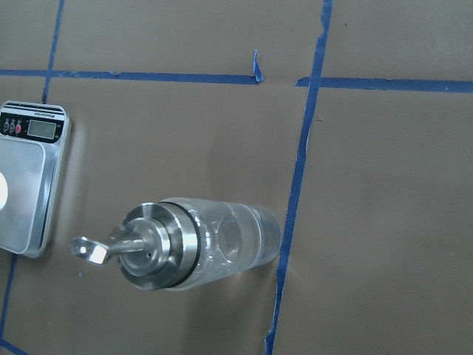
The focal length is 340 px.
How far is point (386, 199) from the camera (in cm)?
30.4
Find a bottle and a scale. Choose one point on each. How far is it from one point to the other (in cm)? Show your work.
Bottle: at (178, 244), depth ≈ 19.4 cm
Scale: at (35, 129), depth ≈ 47.1 cm
Difference across the image ≈ 26.7 cm
Depth difference = 47.1 - 19.4 = 27.7 cm
Total distance = √(difference across the image² + depth difference²) = √(26.7² + 27.7²) = 38.5 cm
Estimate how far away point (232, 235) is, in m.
0.248
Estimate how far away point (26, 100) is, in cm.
51.6
